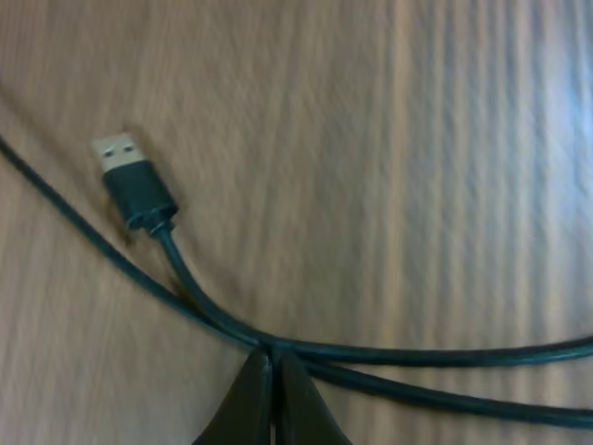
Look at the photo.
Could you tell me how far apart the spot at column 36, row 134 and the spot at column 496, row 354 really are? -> around 5.9 inches
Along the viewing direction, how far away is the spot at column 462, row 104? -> around 3.8 inches
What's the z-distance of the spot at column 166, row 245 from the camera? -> around 4.2 inches
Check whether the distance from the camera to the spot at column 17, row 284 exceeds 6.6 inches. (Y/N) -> N
